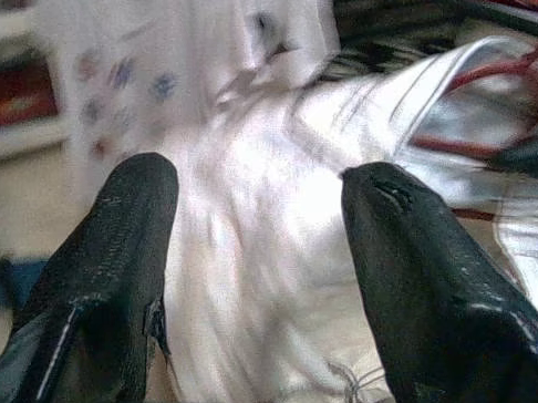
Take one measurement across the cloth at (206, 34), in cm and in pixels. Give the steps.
Physical size ≈ 49.3 cm
Opposite edges: (59, 70), (330, 5)
Size in pixels = sqrt((330 - 59)^2 + (70 - 5)^2) = 279 px
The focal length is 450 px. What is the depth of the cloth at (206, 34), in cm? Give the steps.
Distance from the camera = focal length * physical size / size in pixels = 450 * 49.3 / 279 = 79.5 cm
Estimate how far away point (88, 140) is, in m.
0.899
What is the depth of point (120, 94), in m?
0.819
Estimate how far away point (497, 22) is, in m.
0.726
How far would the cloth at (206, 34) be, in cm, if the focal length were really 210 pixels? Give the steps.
Distance from the camera = focal length * physical size / size in pixels = 210 * 49.3 / 279 = 37.1 cm
